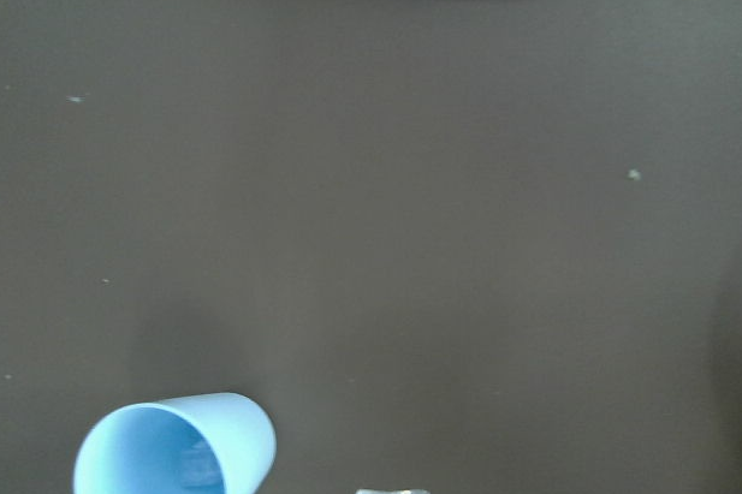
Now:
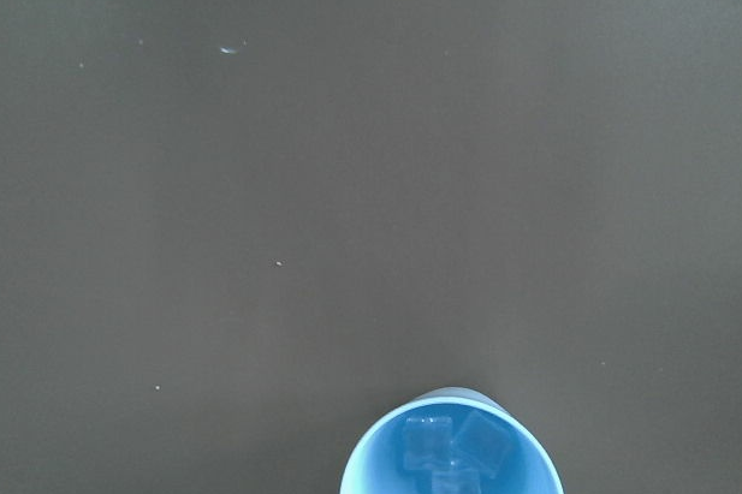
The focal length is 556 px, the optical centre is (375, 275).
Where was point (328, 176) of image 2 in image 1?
[147, 209]
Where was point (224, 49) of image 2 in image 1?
[70, 97]
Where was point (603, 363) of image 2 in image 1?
[351, 379]
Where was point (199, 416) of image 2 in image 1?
[37, 404]
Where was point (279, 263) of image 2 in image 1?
[105, 281]
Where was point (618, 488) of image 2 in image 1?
[356, 482]
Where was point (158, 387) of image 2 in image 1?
[7, 376]
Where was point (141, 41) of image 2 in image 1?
[7, 85]
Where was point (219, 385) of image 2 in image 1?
[54, 379]
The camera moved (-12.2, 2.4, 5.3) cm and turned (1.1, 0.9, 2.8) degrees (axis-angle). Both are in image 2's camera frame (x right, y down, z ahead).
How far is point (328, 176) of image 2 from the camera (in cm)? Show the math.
In image 1: (147, 209)
Lens distortion: small
Corrected for the turn = (147, 209) rotated by (-1.1, -0.9, -2.8) degrees = (134, 231)
Shift in x = 134 - 328 = -194 px
Pixels from centre = 134 - 375 = -241 px
Depth = (focal length * move right - pixels from centre * move ahead) / shift = (556 * (-12.2) - (-241) * 5.3) / (-194) = (-6783.2 - (-1277.3)) / (-194) = -5505.9 / (-194) = 28.4 cm
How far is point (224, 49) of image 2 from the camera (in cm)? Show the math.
In image 1: (70, 97)
Lens distortion: small
Corrected for the turn = (70, 97) rotated by (-1.1, -0.9, -2.8) degrees = (52, 122)
Shift in x = 52 - 224 = -172 px
Pixels from centre = 52 - 375 = -323 px
Depth = (focal length * move right - pixels from centre * move ahead) / shift = (556 * (-12.2) - (-323) * 5.3) / (-172) = (-6783.2 - (-1711.9)) / (-172) = -5071.3 / (-172) = 29.5 cm
